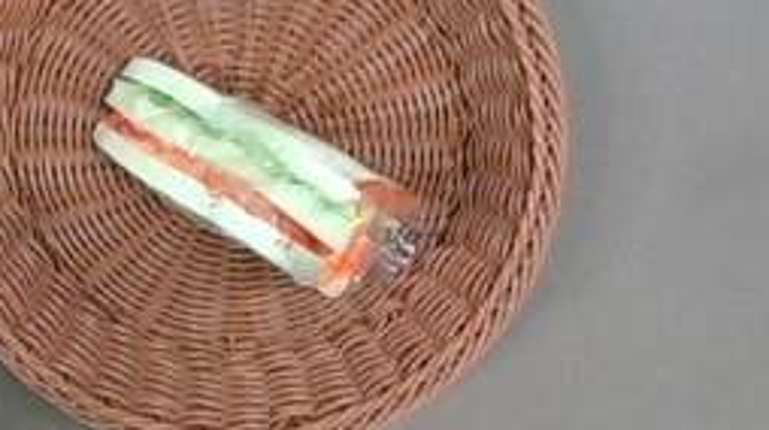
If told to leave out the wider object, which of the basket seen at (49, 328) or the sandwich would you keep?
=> the sandwich
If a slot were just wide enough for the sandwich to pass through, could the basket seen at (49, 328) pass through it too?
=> no
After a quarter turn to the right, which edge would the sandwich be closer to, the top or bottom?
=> top
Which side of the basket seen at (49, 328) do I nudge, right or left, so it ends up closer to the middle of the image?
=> left
